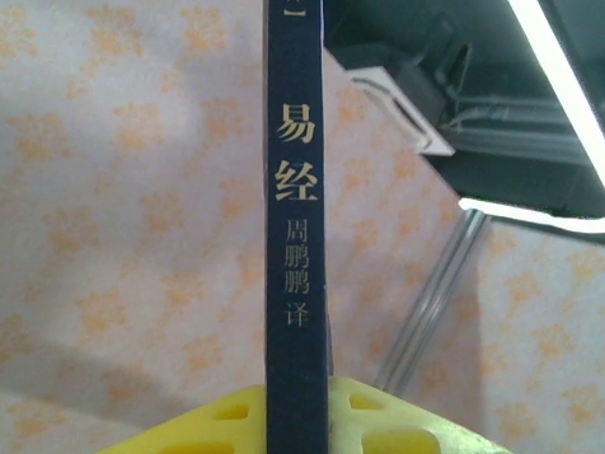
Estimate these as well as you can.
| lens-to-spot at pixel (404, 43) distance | 326 cm. |
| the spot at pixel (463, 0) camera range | 283 cm. |
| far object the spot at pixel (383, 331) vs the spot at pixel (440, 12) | The spot at pixel (440, 12). |
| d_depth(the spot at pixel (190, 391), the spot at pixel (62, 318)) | 11 cm. |
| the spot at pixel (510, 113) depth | 295 cm. |
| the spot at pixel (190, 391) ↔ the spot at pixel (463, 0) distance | 288 cm. |
